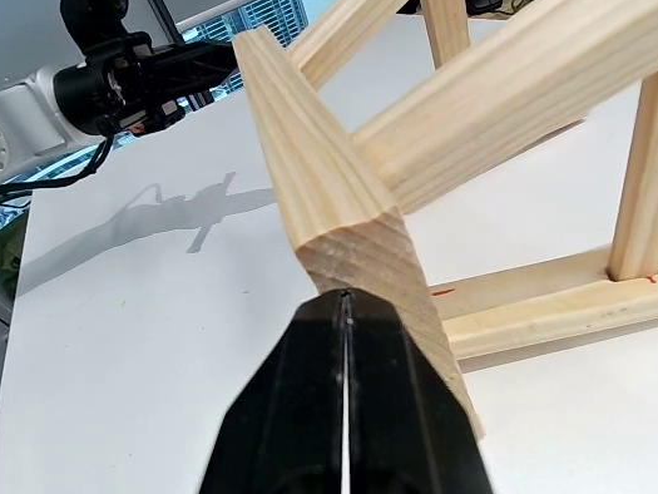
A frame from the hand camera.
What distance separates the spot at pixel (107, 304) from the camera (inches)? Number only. 13.5
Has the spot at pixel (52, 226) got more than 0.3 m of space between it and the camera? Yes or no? yes
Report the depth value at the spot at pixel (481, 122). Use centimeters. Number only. 9.8
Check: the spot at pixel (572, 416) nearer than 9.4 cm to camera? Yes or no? no
